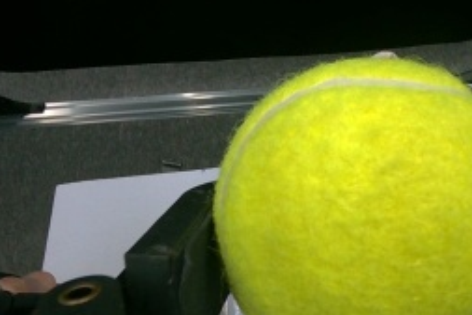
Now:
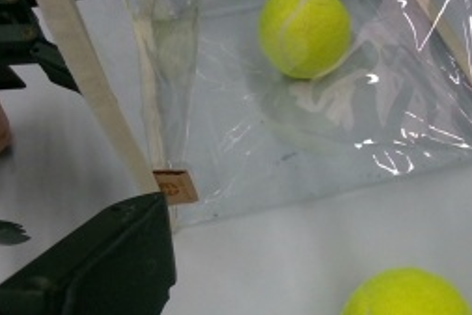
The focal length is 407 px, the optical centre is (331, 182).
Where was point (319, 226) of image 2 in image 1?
out of view
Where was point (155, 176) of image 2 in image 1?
out of view
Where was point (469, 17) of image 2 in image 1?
out of view
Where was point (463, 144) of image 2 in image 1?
out of view
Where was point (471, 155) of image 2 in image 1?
out of view
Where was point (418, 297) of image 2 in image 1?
out of view
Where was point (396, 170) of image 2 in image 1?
out of view
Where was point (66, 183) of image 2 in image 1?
out of view
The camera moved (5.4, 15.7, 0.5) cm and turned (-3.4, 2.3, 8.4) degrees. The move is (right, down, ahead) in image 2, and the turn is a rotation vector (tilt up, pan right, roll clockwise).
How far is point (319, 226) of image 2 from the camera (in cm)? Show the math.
In image 1: out of view, so can't triangulate
Depth ~ 26.0 cm
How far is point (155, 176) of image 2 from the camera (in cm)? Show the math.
In image 1: out of view, so can't triangulate
Depth ~ 21.2 cm
